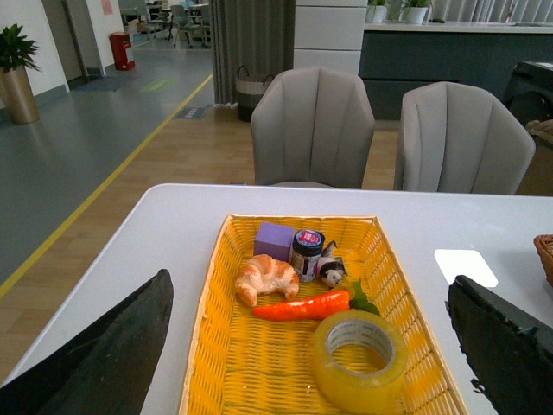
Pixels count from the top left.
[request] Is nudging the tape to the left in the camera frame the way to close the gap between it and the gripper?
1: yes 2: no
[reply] 1: yes
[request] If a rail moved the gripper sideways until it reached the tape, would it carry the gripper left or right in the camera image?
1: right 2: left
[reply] 1: right
